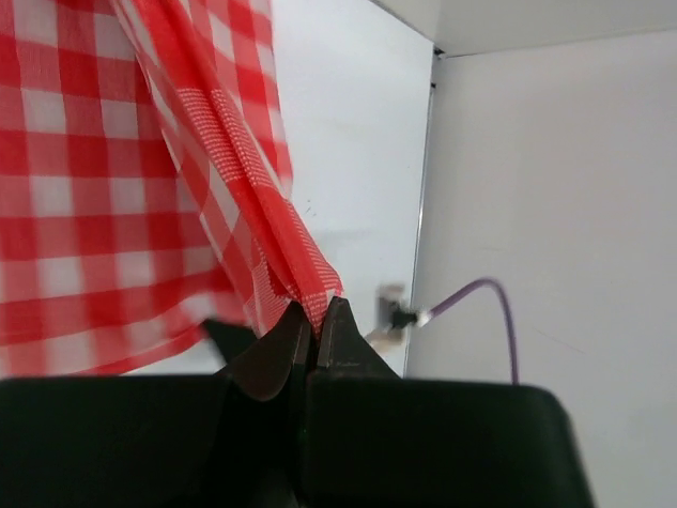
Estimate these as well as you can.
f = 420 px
**Question:** Give me the direct distance from the surface at (338,313) to the surface at (358,319).
**Answer:** About 56.8 cm.

**Question:** Depth estimate for the surface at (87,83), please.
**Answer:** About 32.7 cm.

**Question:** depth check: the surface at (394,351) vs the surface at (338,313), which is farther
**Answer:** The surface at (394,351).

